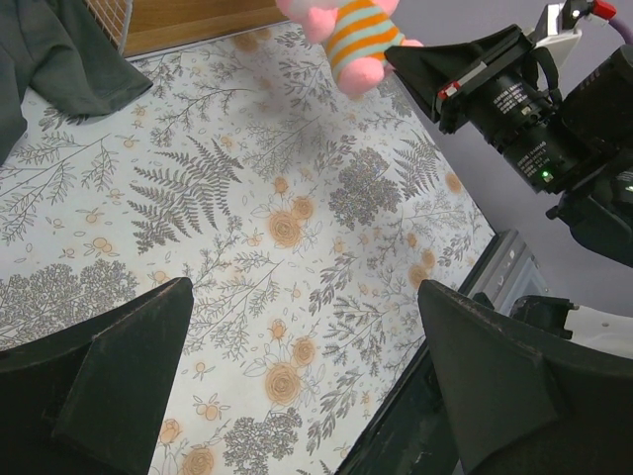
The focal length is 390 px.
Q1. Would lifting the dark grey garment at (55,51) straight up in the picture leave it on the right side of the image?
1: yes
2: no
A1. 2

Q2. If a tool sits on the left side of the pink doll at (354,30) in the camera's view and pushes it sideways, will the pink doll at (354,30) move away from the gripper?
1: yes
2: no
A2. 1

